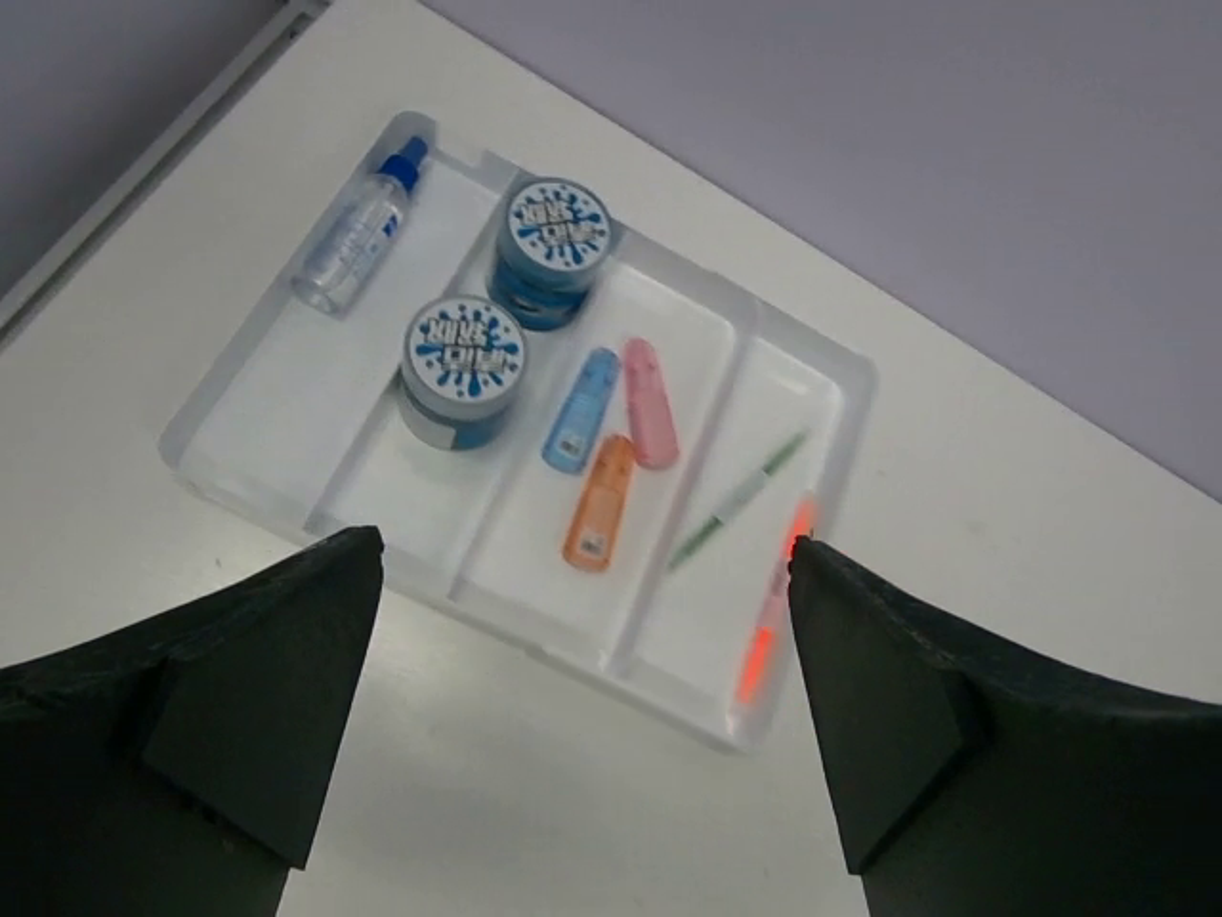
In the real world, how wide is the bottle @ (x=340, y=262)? 3.0 centimetres.
